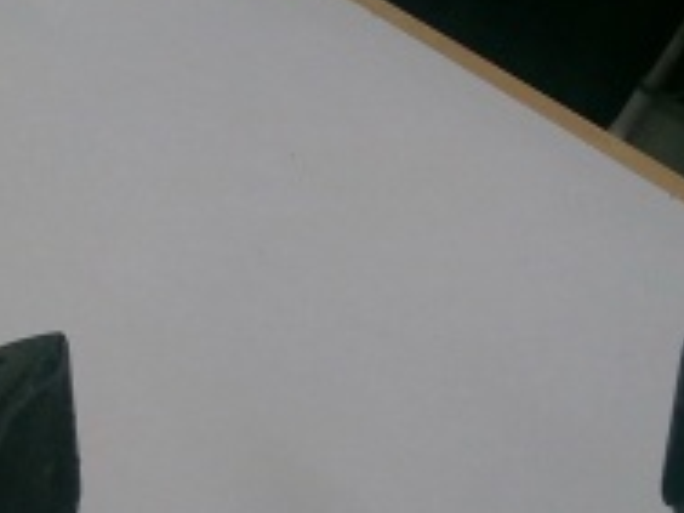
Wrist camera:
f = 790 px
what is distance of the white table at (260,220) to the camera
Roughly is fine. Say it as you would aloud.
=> twenty-seven centimetres
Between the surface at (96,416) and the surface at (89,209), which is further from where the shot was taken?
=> the surface at (89,209)
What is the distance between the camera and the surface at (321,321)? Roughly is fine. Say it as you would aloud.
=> twenty-four centimetres
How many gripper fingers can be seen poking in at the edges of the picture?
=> Two gripper fingers are visible, one on the left and one on the right.
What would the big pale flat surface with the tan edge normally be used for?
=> It looks like a tabletop, which is normally used for putting things on or working at.
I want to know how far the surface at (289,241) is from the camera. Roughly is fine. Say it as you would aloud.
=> twenty-seven centimetres
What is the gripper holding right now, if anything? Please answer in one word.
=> Nothing
